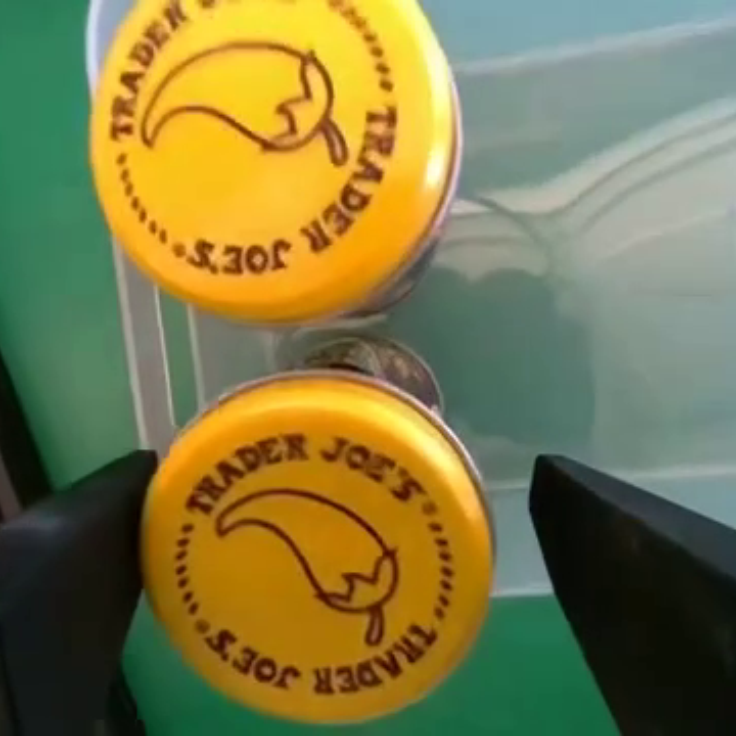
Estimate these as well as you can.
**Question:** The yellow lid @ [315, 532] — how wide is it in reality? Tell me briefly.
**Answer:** About 46 mm, judging by the image.

